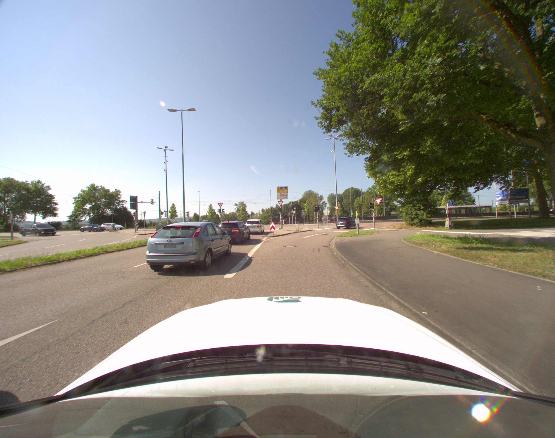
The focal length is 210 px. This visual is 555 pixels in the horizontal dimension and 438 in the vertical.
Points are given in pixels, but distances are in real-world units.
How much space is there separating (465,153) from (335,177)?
2363cm

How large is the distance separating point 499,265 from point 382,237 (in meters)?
8.35

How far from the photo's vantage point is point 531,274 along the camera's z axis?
4.33 meters

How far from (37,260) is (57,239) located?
89.1 feet

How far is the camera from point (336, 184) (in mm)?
32920

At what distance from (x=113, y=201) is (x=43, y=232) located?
148ft

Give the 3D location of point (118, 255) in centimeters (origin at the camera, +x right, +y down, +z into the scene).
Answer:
(-726, 168, 929)

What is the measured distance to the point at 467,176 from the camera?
1997 centimetres

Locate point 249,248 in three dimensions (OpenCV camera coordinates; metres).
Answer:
(-1.71, 1.62, 11.16)

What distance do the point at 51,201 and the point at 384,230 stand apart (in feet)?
329

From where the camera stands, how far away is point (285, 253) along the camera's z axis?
940 cm

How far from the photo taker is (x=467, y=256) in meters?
6.19

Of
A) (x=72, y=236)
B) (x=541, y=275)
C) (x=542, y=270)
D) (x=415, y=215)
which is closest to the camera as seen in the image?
(x=541, y=275)

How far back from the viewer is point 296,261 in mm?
7484

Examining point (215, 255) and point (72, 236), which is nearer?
point (215, 255)

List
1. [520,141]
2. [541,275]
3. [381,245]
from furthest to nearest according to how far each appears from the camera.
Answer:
[381,245] > [520,141] > [541,275]

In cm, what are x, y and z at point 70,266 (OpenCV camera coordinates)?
(-734, 167, 721)

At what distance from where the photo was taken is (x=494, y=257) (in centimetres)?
587

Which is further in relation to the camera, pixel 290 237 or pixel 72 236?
pixel 72 236

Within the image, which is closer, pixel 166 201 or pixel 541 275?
pixel 541 275

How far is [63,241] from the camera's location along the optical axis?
891 inches

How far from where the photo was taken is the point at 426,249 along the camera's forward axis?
7576mm

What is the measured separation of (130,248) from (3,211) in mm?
93493
